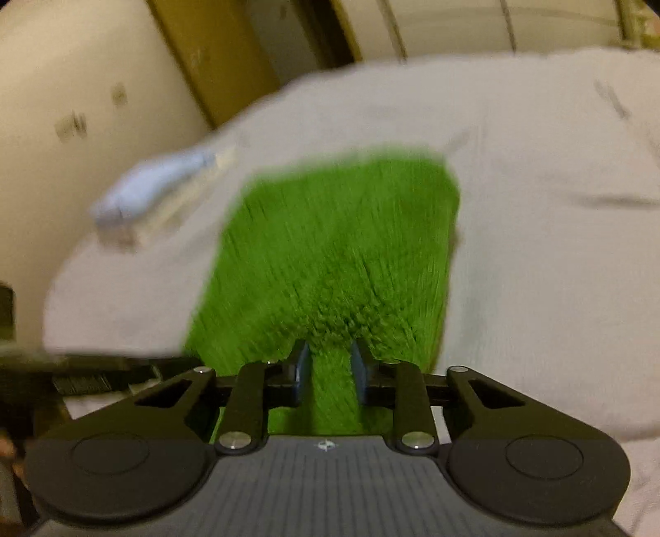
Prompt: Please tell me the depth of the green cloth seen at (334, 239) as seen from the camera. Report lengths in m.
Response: The camera is 0.215 m from the green cloth seen at (334, 239).

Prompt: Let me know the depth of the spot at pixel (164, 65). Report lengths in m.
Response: Maybe 1.296 m.

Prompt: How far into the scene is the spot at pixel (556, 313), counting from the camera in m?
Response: Roughly 0.171 m.

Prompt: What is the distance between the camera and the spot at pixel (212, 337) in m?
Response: Maybe 0.221 m.

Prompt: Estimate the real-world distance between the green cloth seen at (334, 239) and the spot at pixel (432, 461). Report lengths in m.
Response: ~0.177 m

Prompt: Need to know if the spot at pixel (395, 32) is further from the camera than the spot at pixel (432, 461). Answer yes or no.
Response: Yes.

